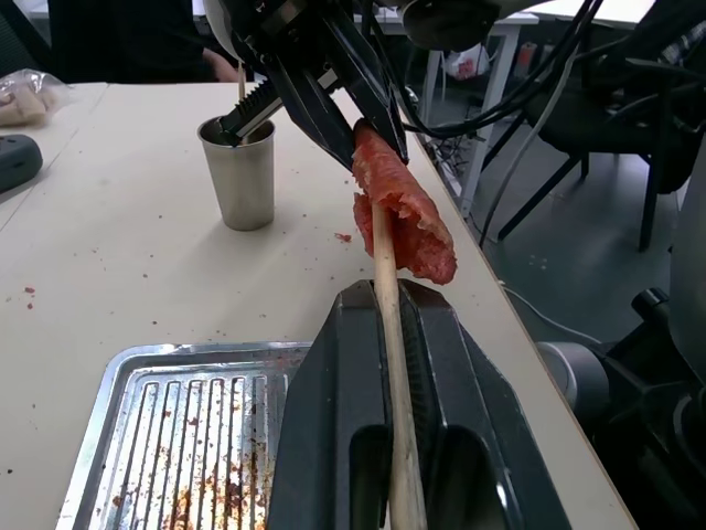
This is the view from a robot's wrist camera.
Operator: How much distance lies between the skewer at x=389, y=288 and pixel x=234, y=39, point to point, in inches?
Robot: 6.6 in
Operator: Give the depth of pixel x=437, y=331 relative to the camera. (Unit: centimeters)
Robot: 7.2 cm
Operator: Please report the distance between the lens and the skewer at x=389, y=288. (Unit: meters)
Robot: 0.088 m
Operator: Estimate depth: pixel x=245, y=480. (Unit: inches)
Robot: 8.5 in
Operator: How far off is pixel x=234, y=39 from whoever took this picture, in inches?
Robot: 7.9 in
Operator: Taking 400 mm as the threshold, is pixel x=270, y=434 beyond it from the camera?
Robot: nope
